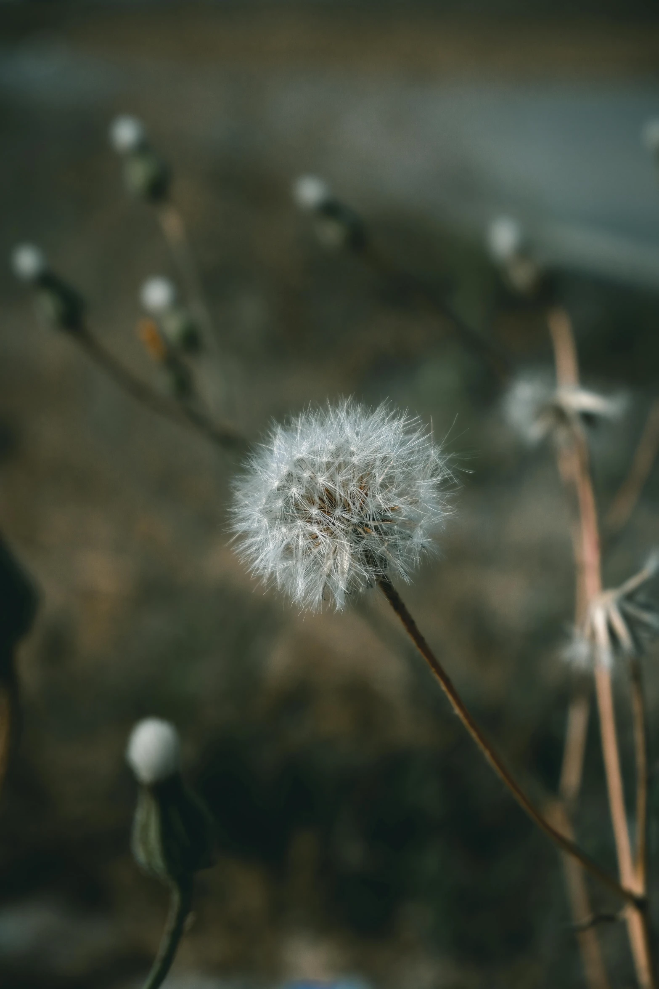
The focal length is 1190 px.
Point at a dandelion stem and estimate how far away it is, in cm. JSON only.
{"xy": [493, 756], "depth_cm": 14.3}
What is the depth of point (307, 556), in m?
0.152
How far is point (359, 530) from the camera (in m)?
0.148
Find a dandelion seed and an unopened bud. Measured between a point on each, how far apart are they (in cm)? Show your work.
Dandelion seed: pixel (339, 502), depth ≈ 15.1 cm
Unopened bud: pixel (166, 807), depth ≈ 15.9 cm
Difference across the image ≈ 4.7 cm
Depth difference = 15.9 - 15.1 = 0.8 cm
Straight-line distance = sqrt(difference across the image^2 + depth difference^2) = sqrt(4.7^2 + 0.8^2) = 4.8 cm
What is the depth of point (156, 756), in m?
0.155
